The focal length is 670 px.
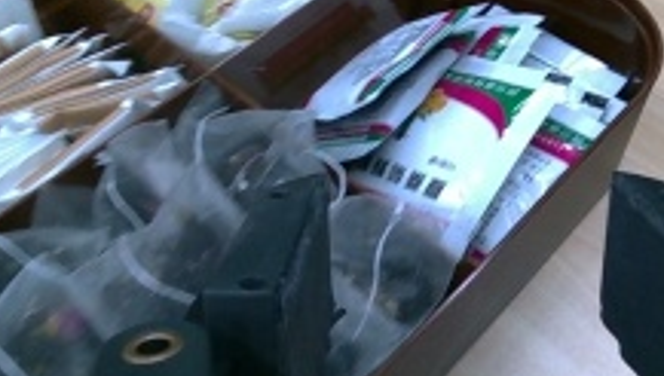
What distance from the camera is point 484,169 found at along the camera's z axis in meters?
0.218

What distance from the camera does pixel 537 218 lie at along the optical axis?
0.636 feet

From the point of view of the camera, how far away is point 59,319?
20.0 cm

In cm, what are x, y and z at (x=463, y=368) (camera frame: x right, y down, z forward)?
(4.6, 6.3, 22.9)

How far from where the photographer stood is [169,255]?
0.188 meters

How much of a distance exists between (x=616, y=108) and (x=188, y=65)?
0.161 m

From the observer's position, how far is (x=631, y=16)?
0.773 ft

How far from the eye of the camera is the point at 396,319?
0.187 m

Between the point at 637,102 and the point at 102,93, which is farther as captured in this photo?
the point at 102,93

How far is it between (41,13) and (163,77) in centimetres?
9.8

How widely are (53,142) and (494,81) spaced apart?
153 mm

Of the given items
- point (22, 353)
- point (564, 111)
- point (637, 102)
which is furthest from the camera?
point (564, 111)

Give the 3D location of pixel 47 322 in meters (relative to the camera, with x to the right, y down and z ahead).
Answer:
(-0.079, 0.038, 0.199)

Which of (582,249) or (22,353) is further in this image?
(582,249)

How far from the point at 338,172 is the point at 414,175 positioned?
31 mm

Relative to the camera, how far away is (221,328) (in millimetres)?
72

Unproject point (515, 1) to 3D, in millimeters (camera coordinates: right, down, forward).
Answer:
(80, -82, 282)

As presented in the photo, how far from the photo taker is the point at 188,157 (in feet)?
0.734

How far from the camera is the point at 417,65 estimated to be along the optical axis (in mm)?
249

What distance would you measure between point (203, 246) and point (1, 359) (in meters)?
0.058

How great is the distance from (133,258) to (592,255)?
165mm

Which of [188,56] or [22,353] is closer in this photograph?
[22,353]

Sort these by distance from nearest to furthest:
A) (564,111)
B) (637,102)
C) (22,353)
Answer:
(22,353) < (637,102) < (564,111)
